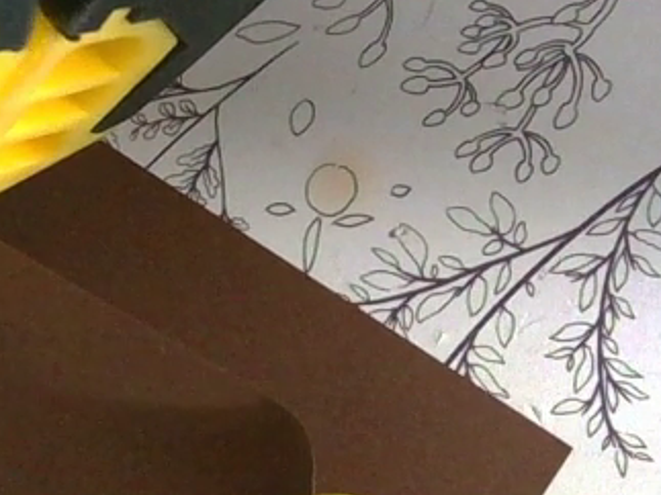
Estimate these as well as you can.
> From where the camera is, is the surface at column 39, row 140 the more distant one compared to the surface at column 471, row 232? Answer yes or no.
No.
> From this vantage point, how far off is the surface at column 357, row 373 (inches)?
Around 5.1 inches.
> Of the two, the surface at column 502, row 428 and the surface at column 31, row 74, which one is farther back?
The surface at column 502, row 428.
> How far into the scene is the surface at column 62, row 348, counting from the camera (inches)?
Around 5.0 inches.
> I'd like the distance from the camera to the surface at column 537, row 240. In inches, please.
Around 5.0 inches.
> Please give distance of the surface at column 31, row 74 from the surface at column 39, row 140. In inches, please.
Around 1.0 inches.
